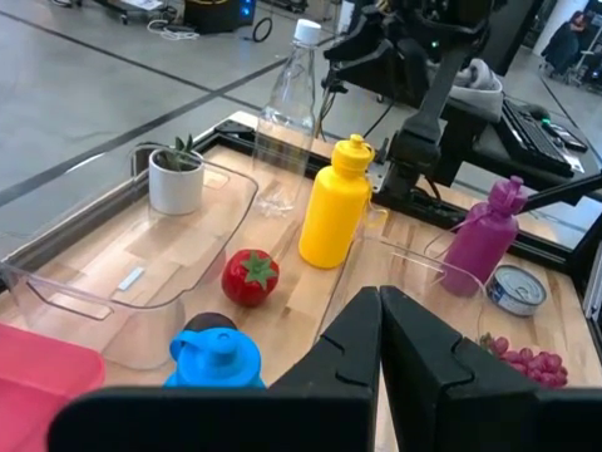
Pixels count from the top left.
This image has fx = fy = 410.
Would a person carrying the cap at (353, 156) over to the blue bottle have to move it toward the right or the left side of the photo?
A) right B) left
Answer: B) left
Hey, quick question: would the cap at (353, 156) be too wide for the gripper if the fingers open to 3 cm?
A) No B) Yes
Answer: B) Yes
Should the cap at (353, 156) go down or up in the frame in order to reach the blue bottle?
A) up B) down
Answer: B) down
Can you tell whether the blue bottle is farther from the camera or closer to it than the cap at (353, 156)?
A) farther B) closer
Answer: B) closer
